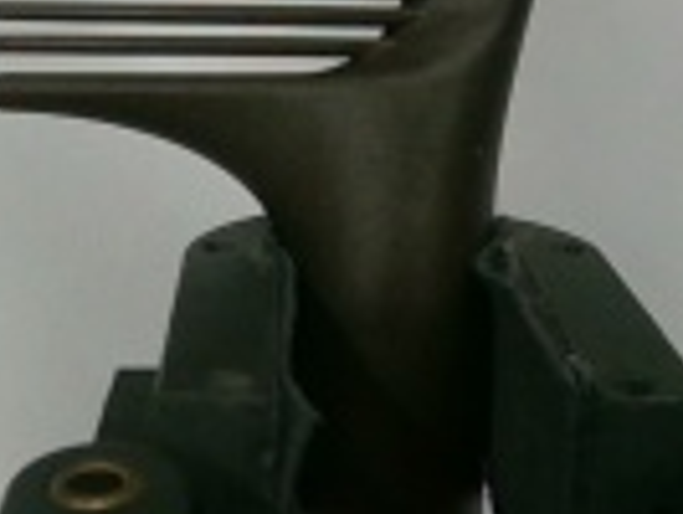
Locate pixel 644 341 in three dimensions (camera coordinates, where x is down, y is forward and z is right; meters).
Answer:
(0.006, 0.082, 0.022)

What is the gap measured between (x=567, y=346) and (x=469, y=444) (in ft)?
0.065

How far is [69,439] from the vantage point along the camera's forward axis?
179 millimetres

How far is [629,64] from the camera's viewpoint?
0.203 metres

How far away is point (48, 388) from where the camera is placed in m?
0.182

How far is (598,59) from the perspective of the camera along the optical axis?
0.667ft

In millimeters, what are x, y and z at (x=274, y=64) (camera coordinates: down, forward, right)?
(-17, 98, -6)

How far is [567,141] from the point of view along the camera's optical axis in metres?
0.198

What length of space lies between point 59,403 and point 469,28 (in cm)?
11.1

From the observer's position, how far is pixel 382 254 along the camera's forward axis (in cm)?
9.5

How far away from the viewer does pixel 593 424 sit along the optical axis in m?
0.074

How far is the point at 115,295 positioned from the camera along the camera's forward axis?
7.37 inches

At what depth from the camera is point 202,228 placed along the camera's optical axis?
0.191 m

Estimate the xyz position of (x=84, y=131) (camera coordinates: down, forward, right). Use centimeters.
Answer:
(-2.3, 19.7, -4.6)
